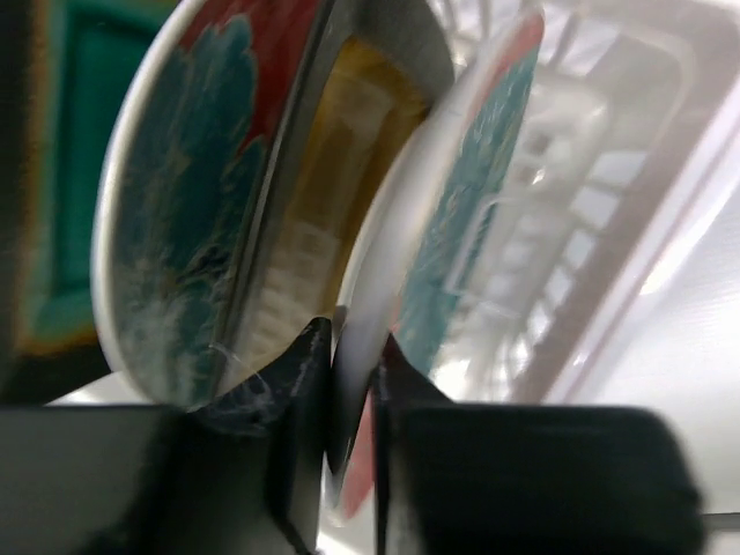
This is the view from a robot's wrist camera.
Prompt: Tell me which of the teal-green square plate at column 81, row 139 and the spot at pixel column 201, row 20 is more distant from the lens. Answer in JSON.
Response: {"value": "teal-green square plate at column 81, row 139"}

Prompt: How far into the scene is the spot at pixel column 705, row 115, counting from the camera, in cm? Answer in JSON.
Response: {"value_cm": 14.6}

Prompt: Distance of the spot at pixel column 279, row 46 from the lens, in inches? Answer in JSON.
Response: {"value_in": 7.0}

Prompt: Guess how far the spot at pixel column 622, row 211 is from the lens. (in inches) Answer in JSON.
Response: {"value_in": 7.1}

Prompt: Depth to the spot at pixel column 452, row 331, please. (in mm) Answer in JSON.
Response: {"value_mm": 326}

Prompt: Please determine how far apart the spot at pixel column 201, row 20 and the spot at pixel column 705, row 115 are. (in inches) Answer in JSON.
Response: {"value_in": 6.3}

